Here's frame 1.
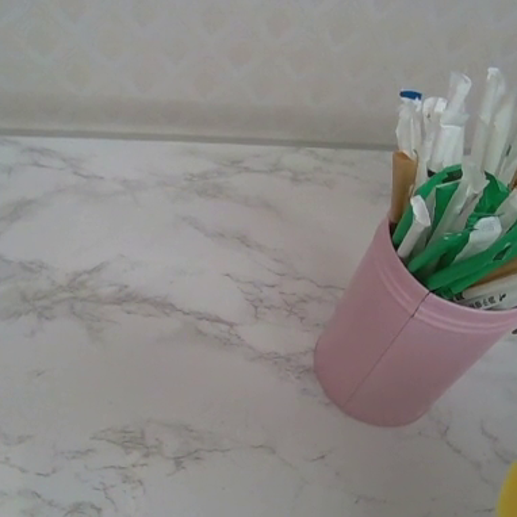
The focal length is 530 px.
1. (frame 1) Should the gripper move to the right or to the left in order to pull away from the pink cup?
Left
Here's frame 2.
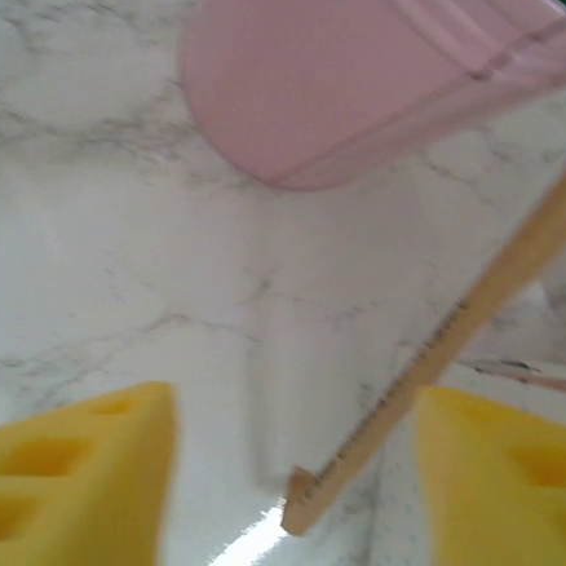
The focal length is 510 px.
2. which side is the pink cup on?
Right
